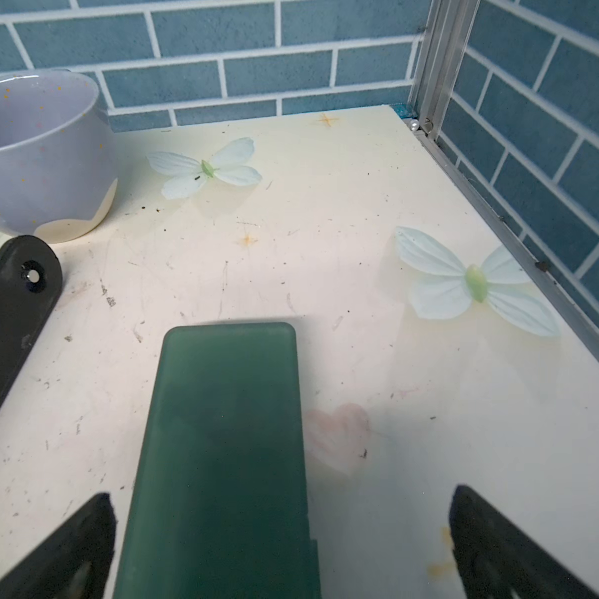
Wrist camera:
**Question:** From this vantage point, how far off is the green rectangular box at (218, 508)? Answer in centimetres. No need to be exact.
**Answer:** 13 centimeters

